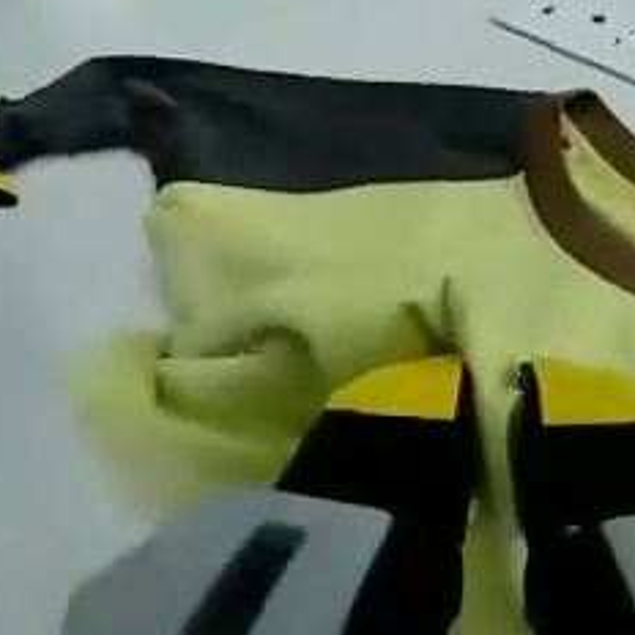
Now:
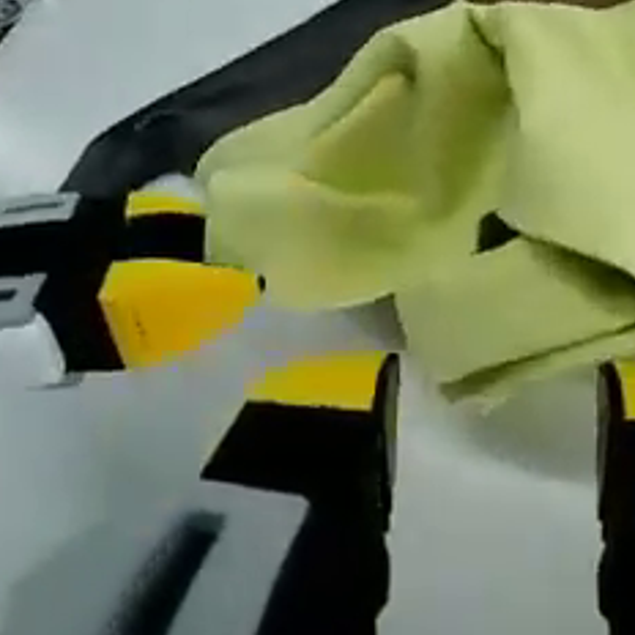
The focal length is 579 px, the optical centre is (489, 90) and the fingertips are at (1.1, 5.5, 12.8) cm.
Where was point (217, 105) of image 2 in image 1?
[222, 120]
